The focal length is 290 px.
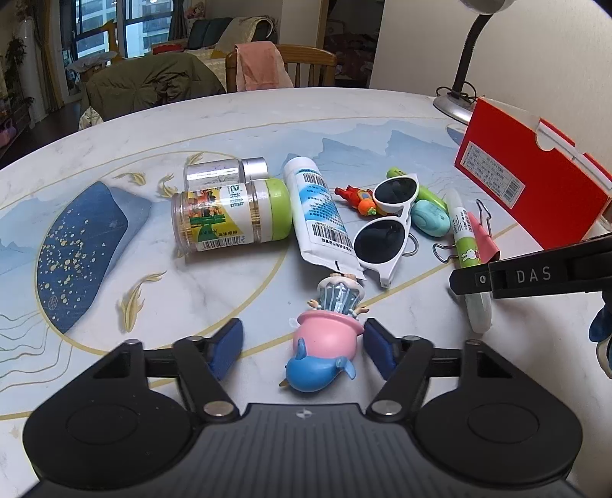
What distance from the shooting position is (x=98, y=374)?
6.8 centimetres

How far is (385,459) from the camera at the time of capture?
0.04m

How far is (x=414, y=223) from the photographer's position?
0.807 feet

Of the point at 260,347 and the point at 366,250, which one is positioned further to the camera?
the point at 366,250

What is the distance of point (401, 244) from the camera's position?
19.5cm

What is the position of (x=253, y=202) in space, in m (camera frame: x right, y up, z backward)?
(-0.032, 0.034, -0.181)

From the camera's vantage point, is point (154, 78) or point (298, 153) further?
point (154, 78)

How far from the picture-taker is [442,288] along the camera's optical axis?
19.9 cm

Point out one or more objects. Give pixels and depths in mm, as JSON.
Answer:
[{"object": "table", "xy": [230, 115], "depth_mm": 384}]

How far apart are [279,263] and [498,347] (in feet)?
0.57

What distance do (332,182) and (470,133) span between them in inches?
8.15

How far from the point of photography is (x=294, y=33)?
1.56m

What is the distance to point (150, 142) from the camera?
31.7 cm

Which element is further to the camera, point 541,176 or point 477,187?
point 477,187

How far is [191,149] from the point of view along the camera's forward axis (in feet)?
1.00

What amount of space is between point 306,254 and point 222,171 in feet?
0.33

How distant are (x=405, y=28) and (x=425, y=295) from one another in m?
1.10

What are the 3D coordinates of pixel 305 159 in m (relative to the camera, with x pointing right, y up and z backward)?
(0.002, 0.084, -0.242)
